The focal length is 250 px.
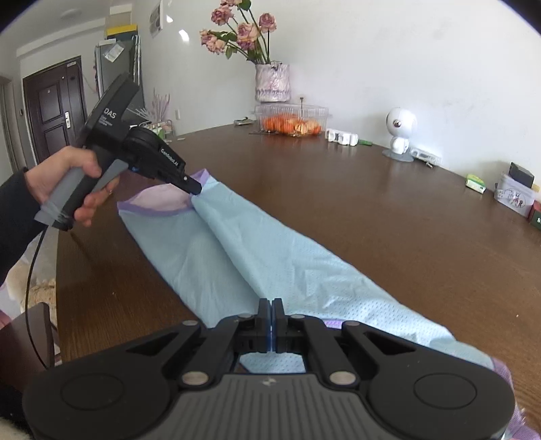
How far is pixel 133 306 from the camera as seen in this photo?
205 millimetres

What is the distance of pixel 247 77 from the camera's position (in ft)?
3.38

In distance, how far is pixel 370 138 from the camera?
688 mm

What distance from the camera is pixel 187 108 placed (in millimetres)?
1654

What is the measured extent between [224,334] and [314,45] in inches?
36.87

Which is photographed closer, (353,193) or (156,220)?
(156,220)

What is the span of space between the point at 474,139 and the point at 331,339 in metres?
0.68

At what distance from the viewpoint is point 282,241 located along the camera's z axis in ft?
0.84

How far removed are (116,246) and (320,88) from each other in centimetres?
79.9

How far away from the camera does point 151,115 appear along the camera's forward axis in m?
2.37

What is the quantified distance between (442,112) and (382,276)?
56.0 centimetres

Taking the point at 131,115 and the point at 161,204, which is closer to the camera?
the point at 161,204

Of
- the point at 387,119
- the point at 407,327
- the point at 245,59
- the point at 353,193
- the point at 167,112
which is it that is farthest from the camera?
the point at 167,112

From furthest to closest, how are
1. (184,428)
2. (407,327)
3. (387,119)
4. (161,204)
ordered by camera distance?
(387,119) → (161,204) → (407,327) → (184,428)

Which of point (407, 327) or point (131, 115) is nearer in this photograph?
point (407, 327)

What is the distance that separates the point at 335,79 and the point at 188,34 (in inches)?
52.77

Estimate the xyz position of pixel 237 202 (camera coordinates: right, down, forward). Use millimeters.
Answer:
(-43, -54, 322)

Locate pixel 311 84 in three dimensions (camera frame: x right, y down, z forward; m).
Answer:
(0.146, -0.565, 0.757)

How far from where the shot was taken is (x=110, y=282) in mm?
229

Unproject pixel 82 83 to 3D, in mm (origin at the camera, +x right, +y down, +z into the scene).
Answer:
(-3344, -2861, 2813)

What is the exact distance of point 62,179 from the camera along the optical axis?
0.647 feet

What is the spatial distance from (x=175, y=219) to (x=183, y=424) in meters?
0.30

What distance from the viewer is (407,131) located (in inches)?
19.83
